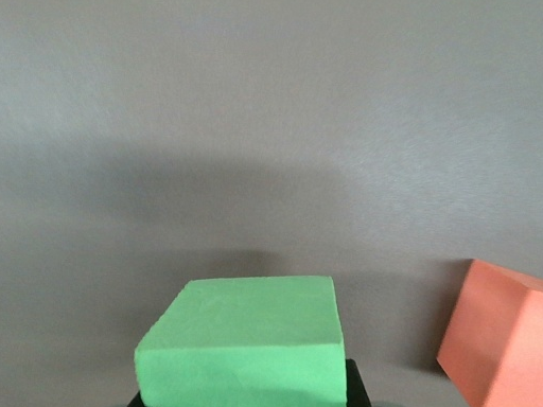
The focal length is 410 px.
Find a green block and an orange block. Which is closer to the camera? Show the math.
Green block: pixel (241, 365), depth ≈ 11.4 cm
Orange block: pixel (530, 352), depth ≈ 16.9 cm
Compare the depths: 11.4 < 16.9
Closer: green block
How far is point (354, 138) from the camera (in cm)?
21.9
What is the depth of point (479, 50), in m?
0.21
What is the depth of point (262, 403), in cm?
11.6
